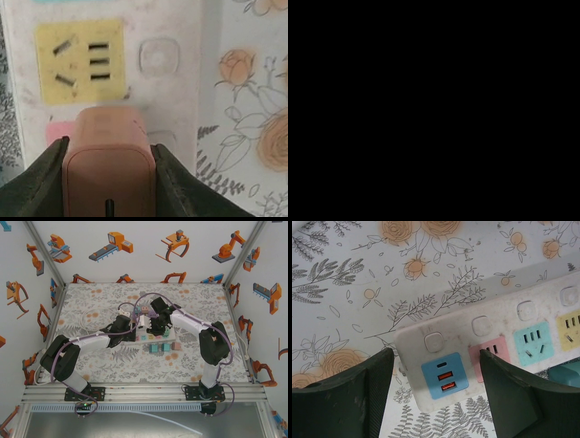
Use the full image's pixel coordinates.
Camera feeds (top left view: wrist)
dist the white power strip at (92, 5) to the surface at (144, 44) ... 1in
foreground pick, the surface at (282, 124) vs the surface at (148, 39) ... the surface at (148, 39)
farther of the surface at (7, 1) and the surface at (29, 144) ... the surface at (29, 144)
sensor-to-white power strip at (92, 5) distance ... 6in
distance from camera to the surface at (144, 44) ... 6in
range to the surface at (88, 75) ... 6in
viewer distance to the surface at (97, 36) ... 6in
